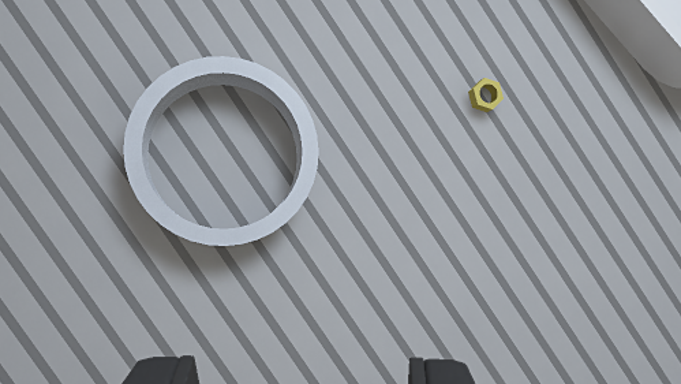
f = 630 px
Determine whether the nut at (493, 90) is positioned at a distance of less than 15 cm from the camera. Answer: no
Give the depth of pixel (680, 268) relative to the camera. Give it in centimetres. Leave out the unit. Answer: 37.1
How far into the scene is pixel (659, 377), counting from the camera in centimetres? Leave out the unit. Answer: 36.3
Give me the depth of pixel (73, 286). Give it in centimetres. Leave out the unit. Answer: 31.0
